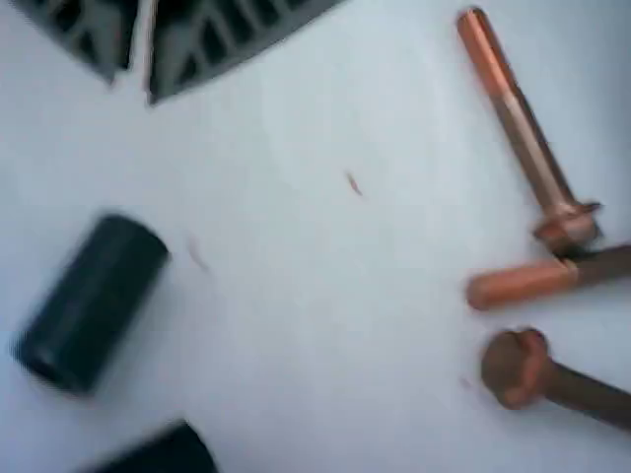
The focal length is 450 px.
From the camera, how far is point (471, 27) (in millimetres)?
196

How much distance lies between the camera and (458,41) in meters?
0.20

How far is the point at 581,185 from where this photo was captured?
211 millimetres

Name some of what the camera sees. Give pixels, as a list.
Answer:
- sleeve (89, 302)
